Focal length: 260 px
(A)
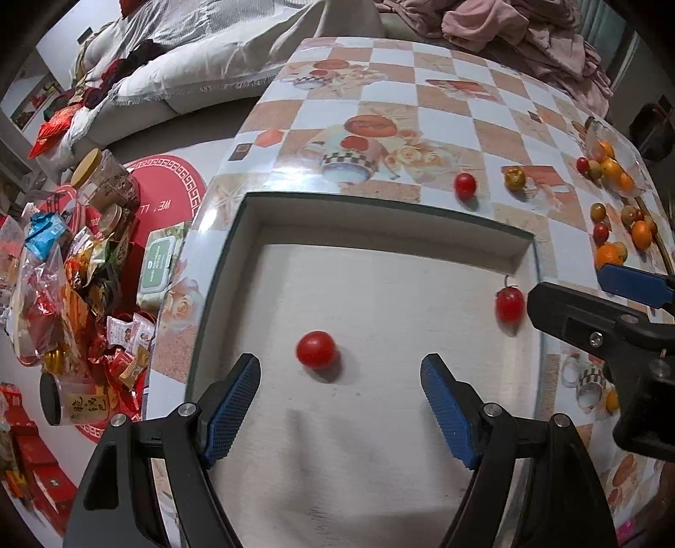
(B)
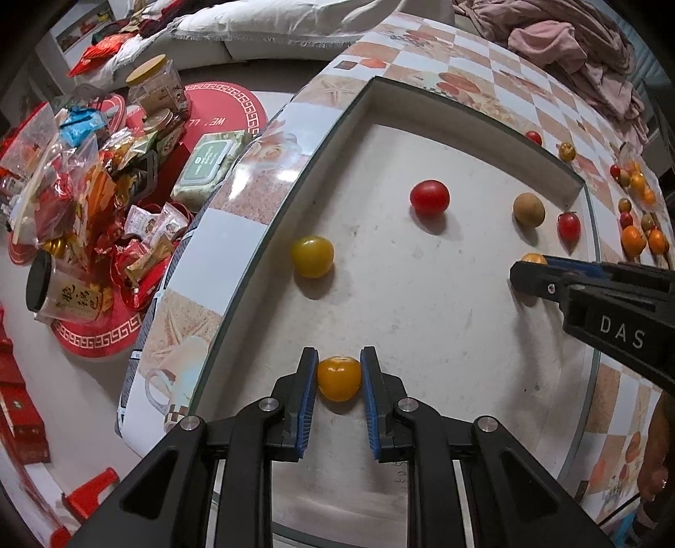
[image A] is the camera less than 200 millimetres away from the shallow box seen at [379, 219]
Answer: Yes.
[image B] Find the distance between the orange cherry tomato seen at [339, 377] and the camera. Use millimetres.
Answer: Approx. 110 millimetres.
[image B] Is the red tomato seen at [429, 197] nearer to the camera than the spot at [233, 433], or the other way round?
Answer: The spot at [233, 433].
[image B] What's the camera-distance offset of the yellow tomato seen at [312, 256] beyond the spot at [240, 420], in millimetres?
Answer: Approx. 59 millimetres.
